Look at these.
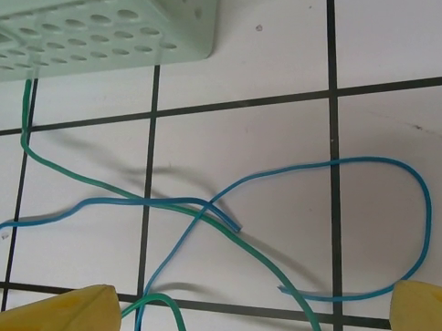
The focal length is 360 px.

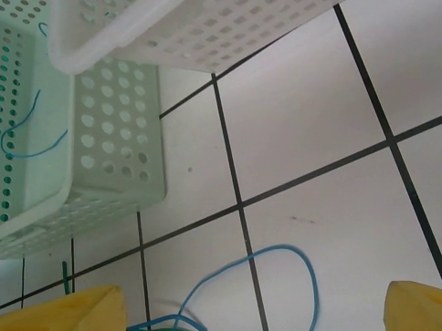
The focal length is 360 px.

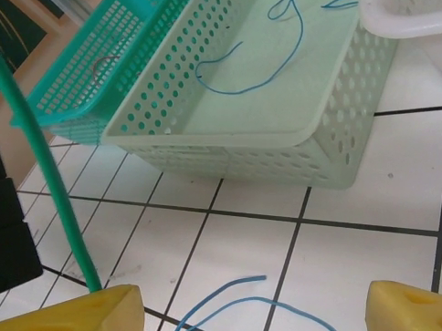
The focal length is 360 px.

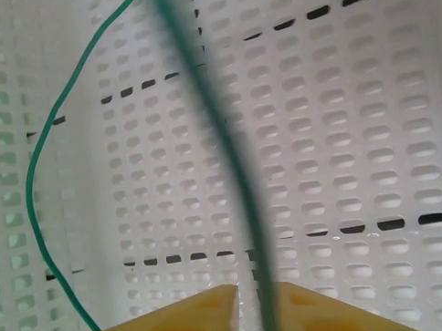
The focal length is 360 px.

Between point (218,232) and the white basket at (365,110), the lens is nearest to the white basket at (365,110).
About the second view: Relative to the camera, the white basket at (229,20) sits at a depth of twenty centimetres.
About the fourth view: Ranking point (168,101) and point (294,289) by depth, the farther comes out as point (168,101).
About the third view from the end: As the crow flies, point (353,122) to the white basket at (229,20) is nine centimetres.
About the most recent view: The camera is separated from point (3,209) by nineteen centimetres.
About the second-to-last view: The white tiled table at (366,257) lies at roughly twenty-three centimetres from the camera.
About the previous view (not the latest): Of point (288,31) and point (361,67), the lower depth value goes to point (361,67).
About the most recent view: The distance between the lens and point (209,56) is eighteen centimetres.
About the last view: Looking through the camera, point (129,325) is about seven centimetres away.
